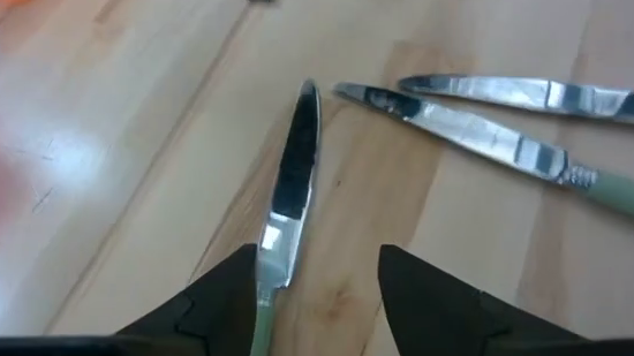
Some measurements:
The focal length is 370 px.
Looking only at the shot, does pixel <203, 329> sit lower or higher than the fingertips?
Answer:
Pixel <203, 329> is lower in the shot.
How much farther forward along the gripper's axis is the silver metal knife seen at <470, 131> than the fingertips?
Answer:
Approximately 0.077 m.
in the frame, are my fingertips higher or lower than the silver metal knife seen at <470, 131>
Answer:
In the frame, the fingertips appear lower than the silver metal knife seen at <470, 131>.
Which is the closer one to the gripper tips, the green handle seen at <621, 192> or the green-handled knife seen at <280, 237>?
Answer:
Closest is the green-handled knife.
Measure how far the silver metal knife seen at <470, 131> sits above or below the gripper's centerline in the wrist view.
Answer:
Estimate: 0.024 m up.
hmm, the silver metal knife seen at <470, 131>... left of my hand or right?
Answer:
Right, no doubt.
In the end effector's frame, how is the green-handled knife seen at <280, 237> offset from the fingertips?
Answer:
Move 0.013 m left, 0.023 m down and 0.060 m forward.
